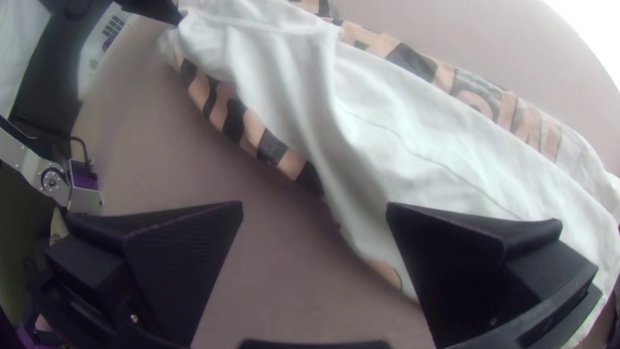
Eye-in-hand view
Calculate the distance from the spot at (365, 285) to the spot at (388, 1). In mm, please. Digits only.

261

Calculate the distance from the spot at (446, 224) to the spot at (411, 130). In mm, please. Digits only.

82

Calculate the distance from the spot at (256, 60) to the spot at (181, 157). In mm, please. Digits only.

135

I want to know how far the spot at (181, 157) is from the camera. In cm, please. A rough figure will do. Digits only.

22

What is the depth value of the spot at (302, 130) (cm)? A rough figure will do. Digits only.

14

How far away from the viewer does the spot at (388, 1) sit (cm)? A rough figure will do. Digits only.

18

